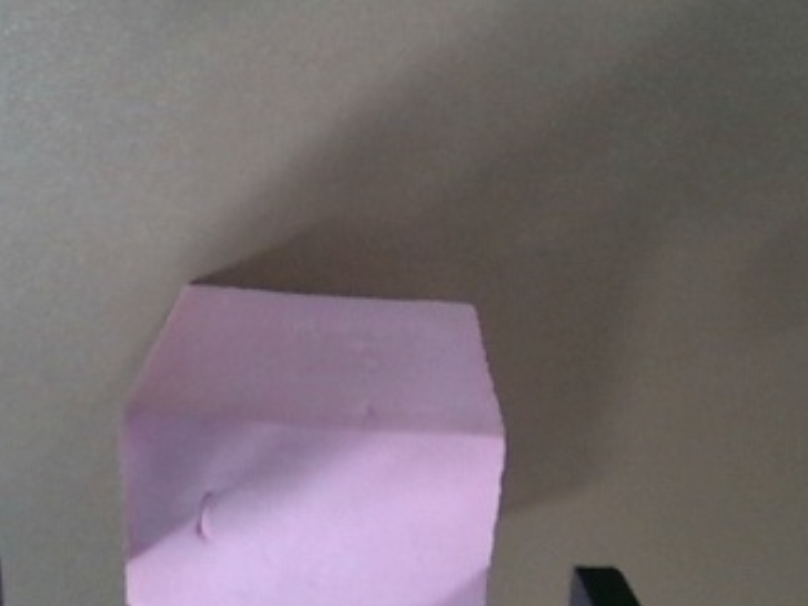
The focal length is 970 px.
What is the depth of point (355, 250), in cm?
20.7
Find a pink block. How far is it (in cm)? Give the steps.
Position in the image: (307, 517)
Edges: (124, 493), (497, 517)
Apparent size = √((497 - 124)² + (517 - 493)²) = 374 px
Actual size ≈ 6.1 cm
Distance from the camera = focal length · actual size / apparent size = 970 · 6.1 / 374 = 15.8 cm
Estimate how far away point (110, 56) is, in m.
0.194
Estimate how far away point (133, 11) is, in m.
0.191
